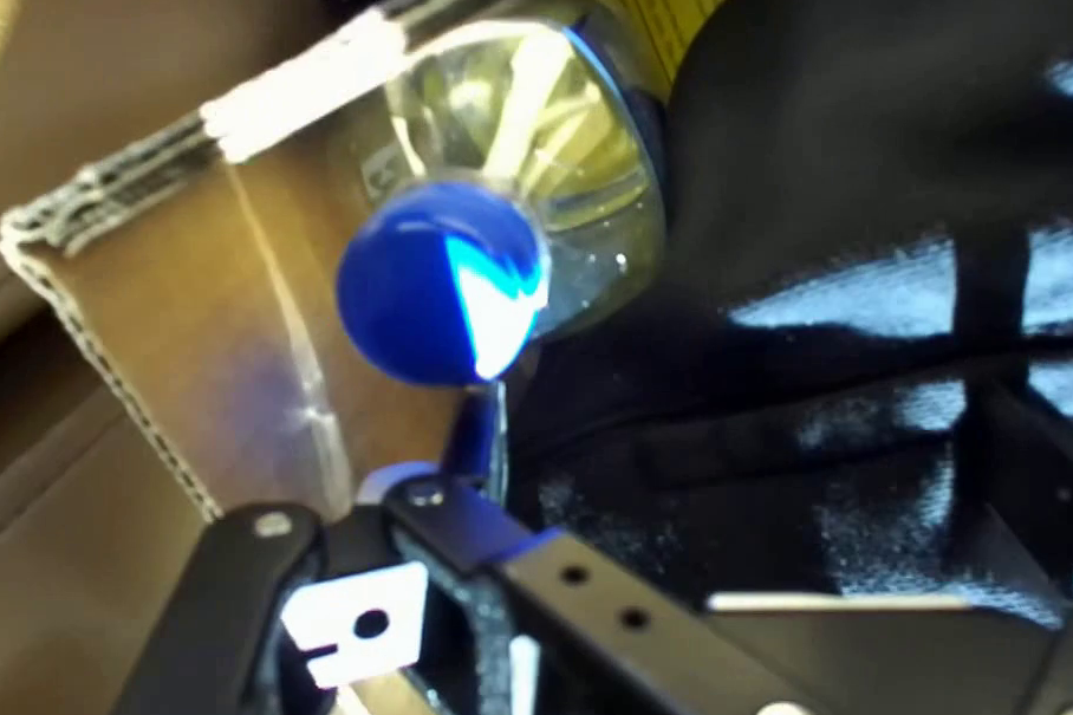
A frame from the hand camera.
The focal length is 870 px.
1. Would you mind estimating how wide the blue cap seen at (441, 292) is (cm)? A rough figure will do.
3
